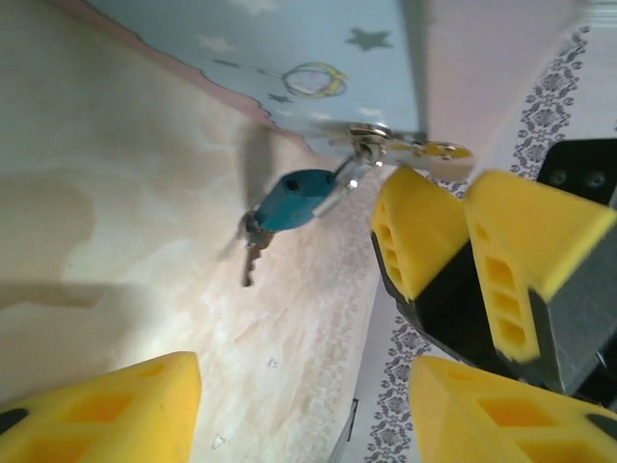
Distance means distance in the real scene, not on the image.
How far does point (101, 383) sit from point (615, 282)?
14.1cm

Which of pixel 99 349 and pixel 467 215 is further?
pixel 467 215

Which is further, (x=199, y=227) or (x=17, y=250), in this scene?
(x=199, y=227)

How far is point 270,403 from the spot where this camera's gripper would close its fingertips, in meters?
0.137

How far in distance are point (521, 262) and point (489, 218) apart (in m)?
0.016

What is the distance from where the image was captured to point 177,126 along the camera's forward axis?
9.7cm

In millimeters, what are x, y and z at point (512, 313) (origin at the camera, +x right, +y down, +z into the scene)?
(68, 25, 122)

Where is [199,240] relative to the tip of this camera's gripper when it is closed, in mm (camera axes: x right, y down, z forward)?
(-32, -32, 22)

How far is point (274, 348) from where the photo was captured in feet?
0.659

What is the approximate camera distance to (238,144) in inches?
4.97

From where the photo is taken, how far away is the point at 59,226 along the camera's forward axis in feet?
0.234

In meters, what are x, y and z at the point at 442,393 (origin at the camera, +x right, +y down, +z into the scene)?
(0.029, 0.032, 0.077)

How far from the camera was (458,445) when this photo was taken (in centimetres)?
7.0

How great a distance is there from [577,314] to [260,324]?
0.122m

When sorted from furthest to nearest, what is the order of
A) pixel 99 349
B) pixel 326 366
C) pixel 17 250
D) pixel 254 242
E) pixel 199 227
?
pixel 326 366
pixel 254 242
pixel 199 227
pixel 99 349
pixel 17 250

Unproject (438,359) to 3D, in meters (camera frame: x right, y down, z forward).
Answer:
(0.032, 0.029, 0.088)

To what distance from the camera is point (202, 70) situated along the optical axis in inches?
3.52

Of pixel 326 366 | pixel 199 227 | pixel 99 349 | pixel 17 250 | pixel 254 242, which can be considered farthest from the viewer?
pixel 326 366

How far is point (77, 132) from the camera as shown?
0.071m

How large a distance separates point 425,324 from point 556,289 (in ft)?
0.279

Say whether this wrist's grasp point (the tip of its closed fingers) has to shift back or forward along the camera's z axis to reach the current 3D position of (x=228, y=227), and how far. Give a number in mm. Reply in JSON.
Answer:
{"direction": "forward", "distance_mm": 36}

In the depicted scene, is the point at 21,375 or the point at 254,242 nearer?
the point at 21,375

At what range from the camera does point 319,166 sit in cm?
20.5

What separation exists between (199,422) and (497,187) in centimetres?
13.2

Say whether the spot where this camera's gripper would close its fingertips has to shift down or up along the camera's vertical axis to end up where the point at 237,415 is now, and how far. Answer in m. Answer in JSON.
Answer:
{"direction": "down", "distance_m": 0.048}

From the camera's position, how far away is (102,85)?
7.4cm

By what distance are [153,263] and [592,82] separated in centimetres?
76.0
